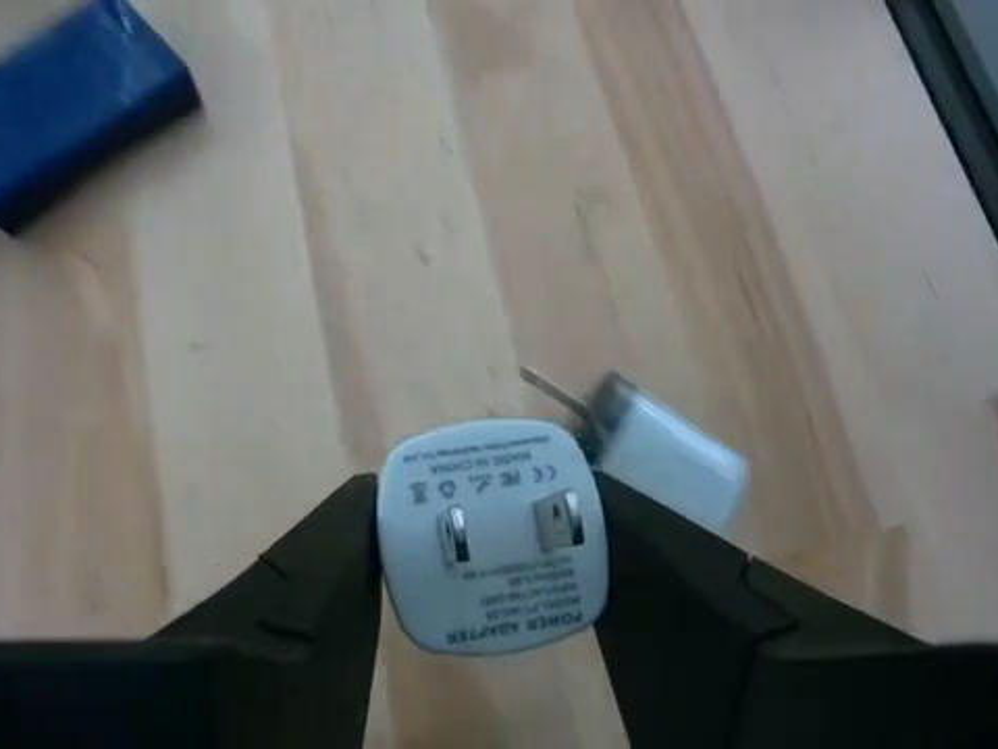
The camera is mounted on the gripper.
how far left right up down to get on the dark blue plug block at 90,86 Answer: 9.2 centimetres left, 6.7 centimetres up
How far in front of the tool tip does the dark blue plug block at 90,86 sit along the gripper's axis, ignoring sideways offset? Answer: 8.0 centimetres
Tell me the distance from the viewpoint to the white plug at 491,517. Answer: 8.7 centimetres
